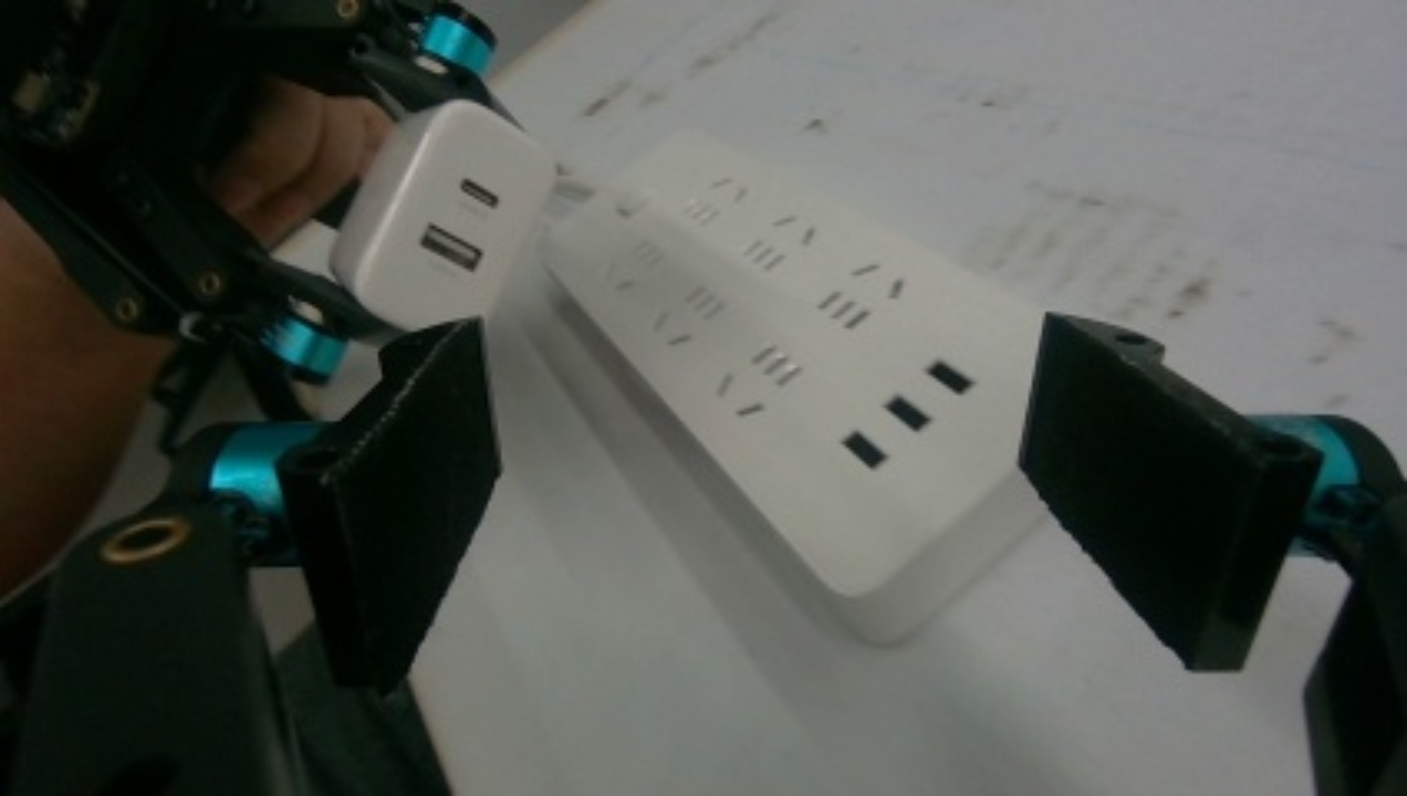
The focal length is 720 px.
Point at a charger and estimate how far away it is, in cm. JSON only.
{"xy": [456, 187], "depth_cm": 14.3}
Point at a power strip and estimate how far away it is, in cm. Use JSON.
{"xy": [834, 356], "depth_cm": 19.6}
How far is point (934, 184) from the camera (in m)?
0.268
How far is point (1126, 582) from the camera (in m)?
0.088
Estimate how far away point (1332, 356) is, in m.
0.172
